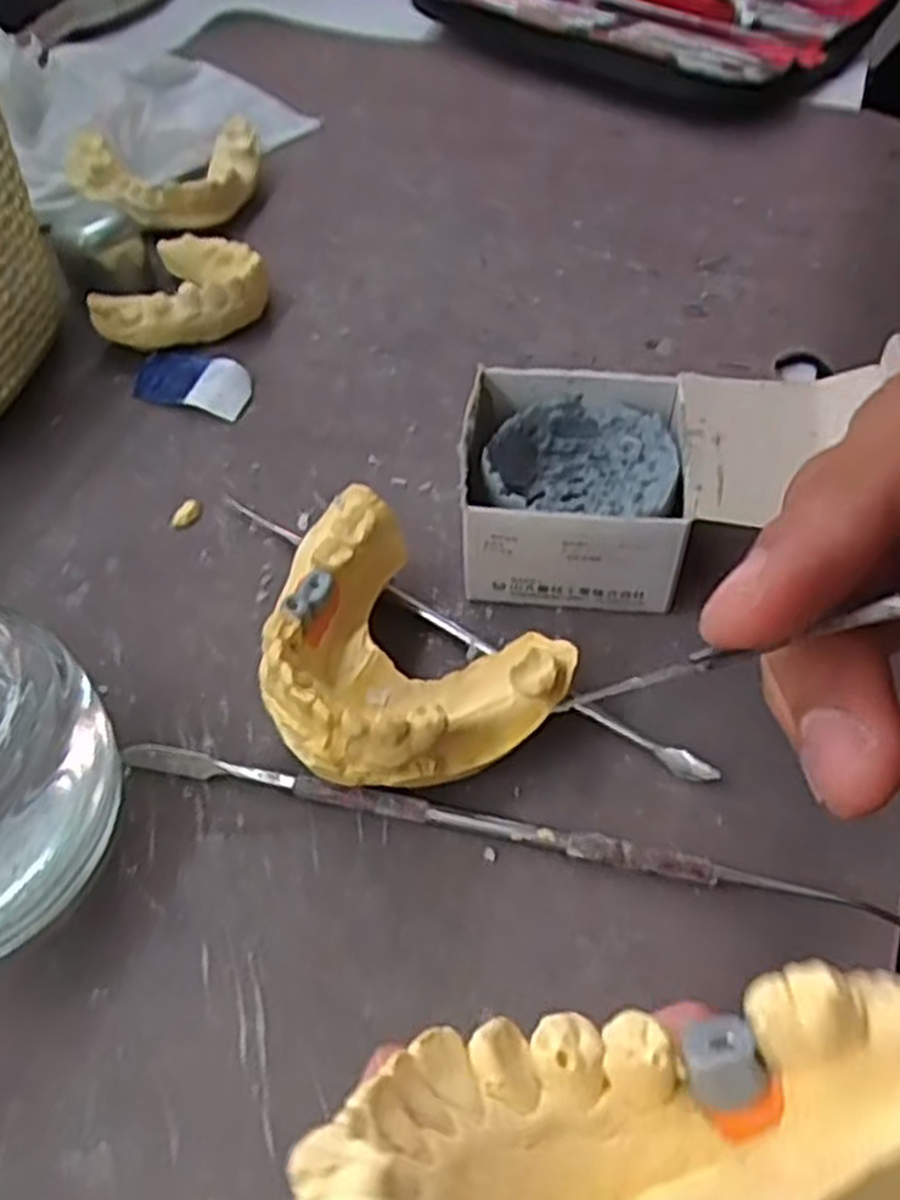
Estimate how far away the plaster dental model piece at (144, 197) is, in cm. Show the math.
Edge pixels: (66, 175), (261, 156)
Physical size ≈ 7.7 cm
Apparent size = √((261 - 66)² + (175 - 156)²) = 196 px
Focal length ≈ 910 px
Depth = focal length × physical size / apparent size = 910 × 7.7 / 196 = 35.8 cm
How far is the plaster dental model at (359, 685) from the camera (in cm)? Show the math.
Edge pixels: (298, 547), (536, 731)
Physical size ≈ 6.9 cm
Apparent size = √((536 - 298)² + (731 - 547)²) = 301 px
Depth = focal length × physical size / apparent size = 910 × 6.9 / 301 = 20.9 cm
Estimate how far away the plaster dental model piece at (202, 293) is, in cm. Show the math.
Edge pixels: (86, 307), (269, 279)
Physical size ≈ 6.4 cm
Apparent size = √((269 - 86)² + (307 - 279)²) = 185 px
Depth = focal length × physical size / apparent size = 910 × 6.4 / 185 = 31.5 cm
